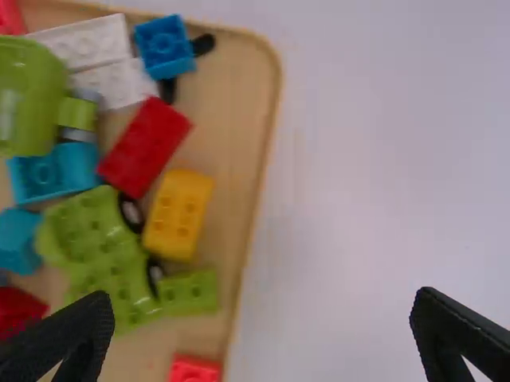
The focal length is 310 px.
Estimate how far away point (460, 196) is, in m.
0.223
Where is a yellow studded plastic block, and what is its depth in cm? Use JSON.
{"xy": [179, 204], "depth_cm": 20.4}
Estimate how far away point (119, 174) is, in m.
0.204
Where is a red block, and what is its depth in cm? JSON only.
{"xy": [156, 131], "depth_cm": 20.6}
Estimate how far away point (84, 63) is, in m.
0.215
